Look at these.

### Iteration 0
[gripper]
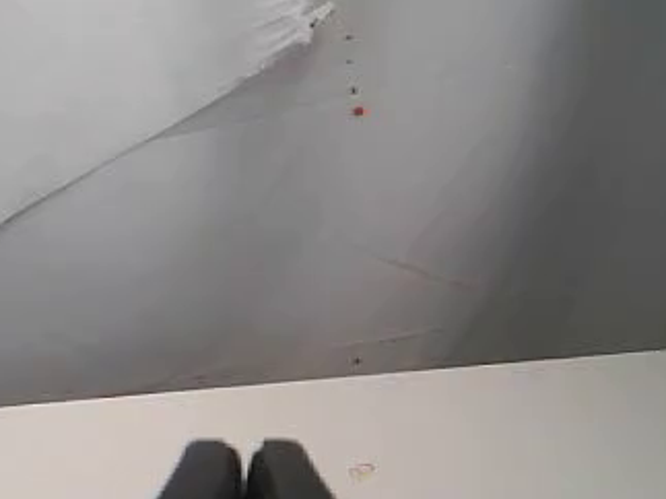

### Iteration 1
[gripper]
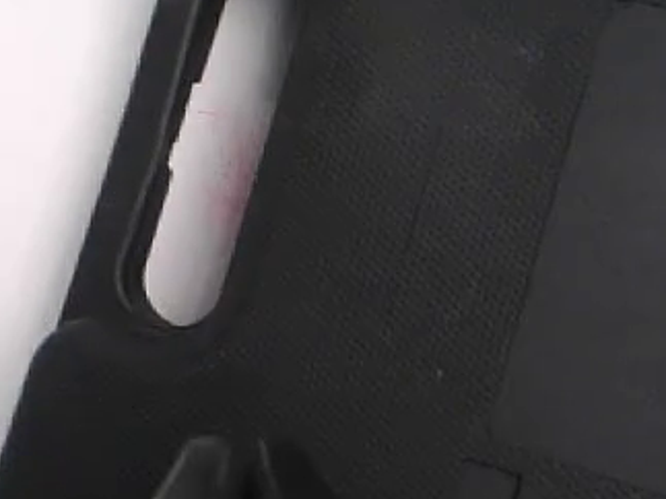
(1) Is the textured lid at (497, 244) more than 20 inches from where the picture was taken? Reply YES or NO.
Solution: NO
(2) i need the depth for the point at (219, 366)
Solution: About 9.0 inches
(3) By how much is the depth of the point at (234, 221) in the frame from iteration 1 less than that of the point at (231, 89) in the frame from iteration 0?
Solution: 23.8 inches
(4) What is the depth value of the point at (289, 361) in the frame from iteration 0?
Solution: About 38.8 inches
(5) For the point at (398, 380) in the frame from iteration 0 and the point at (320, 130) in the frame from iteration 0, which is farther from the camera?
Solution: The point at (320, 130) in the frame from iteration 0
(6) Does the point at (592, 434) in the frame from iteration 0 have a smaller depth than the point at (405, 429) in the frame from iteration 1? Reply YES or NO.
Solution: NO
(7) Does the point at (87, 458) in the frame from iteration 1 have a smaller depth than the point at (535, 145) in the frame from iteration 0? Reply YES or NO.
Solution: YES
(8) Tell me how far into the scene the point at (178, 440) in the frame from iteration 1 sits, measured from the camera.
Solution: About 8.9 inches
